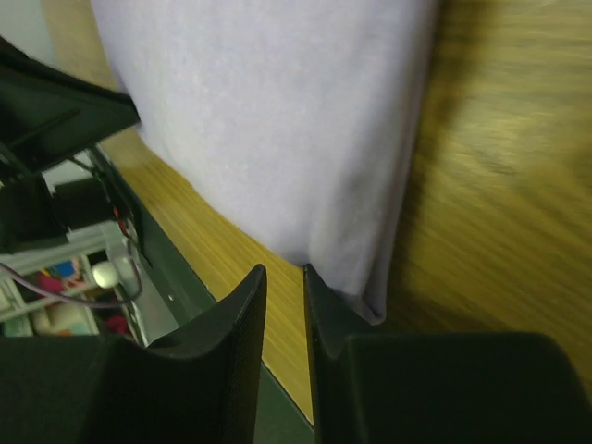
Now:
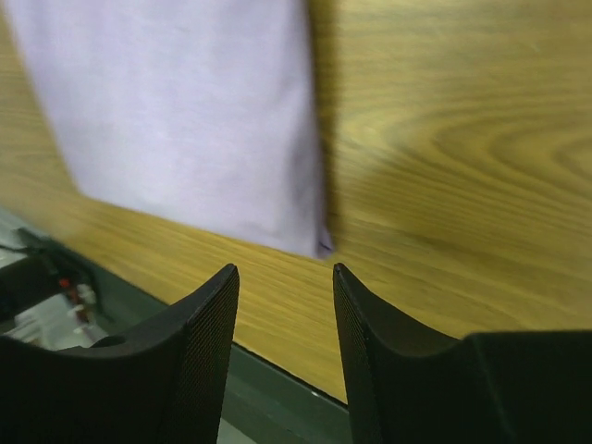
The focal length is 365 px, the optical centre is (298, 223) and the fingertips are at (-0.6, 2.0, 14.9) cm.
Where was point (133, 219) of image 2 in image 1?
[173, 171]
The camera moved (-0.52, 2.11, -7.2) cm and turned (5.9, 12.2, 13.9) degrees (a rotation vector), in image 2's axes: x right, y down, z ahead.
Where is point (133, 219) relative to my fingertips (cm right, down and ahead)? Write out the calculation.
Same point in image 1: (173, 171)
Lens distortion: small
Without the rotation = (173, 171) rotated by (-5.9, -12.2, -13.9) degrees = (74, 250)
Shift in x = 74 - 133 = -59 px
Pixels from centre = 74 - 298 = -224 px
Depth = (focal length · move right - pixels from centre · move ahead) / shift = (365 · (-0.52) - (-224) · (-7.2)) / (-59) = (-189.8 - 1612.8) / (-59) = -1802.6 / (-59) = 30.6 cm
Right of the camera = (x - centre x) · depth / focal length = (133 - 298) · 30.6 / 365 = -13.8 cm
Down from the camera = (y - centre y) · depth / focal length = (219 - 223) · 30.6 / 365 = -0.3 cm
Offset = (right, down, depth) - fingertips = (-13.8, -0.3, 30.6) - (-0.6, 2.0, 14.9) = (-13.2, -2.3, 15.7) cm
Is that point where the fingertips would close? no
